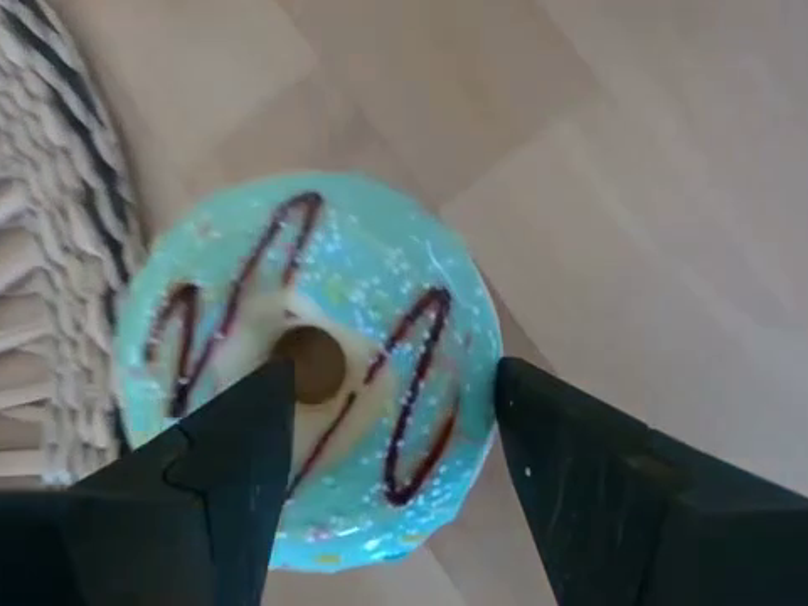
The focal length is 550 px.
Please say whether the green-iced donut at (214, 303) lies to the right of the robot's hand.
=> nope
